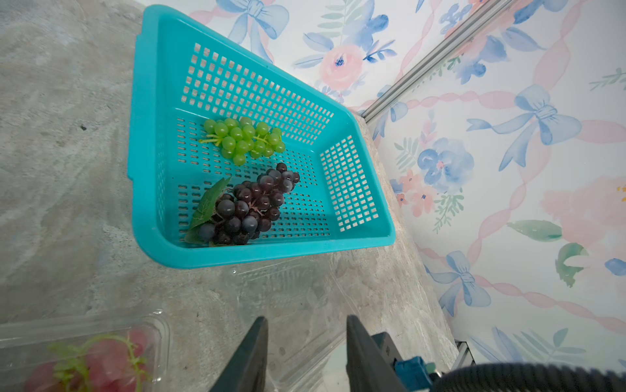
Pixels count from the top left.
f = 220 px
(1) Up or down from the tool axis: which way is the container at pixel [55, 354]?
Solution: Down.
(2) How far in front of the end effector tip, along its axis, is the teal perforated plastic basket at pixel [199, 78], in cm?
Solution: 26.4 cm.
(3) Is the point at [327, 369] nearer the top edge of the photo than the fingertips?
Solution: No.
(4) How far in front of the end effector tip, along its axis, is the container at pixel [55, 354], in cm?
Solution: 3.7 cm.
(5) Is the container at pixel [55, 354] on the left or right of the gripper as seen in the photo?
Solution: Left.
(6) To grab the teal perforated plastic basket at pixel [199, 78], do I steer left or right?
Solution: Left.
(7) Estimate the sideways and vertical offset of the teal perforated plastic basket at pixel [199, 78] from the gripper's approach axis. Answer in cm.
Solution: 14.5 cm left / 9.2 cm up.
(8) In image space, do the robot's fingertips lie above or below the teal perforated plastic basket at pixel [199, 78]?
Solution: Below.
